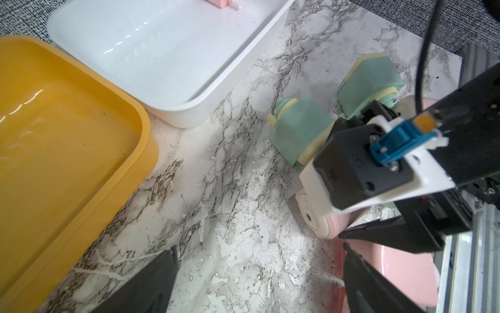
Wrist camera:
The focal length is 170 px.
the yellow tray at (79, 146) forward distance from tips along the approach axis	16.0 cm
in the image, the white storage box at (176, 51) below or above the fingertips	above
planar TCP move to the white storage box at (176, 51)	14.0 cm to the left; 10.9 cm up
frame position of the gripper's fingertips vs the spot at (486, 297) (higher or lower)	higher
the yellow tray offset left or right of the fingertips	24.3 cm to the left
